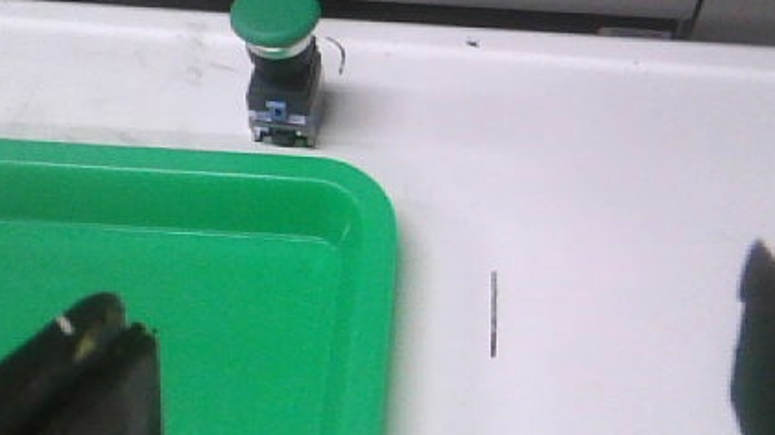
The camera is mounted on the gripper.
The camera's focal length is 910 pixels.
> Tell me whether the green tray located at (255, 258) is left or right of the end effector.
left
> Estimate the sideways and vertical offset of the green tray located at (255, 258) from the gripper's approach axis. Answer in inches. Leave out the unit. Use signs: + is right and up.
(-3.0, -5.0)
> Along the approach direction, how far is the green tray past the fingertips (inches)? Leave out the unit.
9.6
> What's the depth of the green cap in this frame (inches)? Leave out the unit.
15.1
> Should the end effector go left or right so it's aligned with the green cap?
left
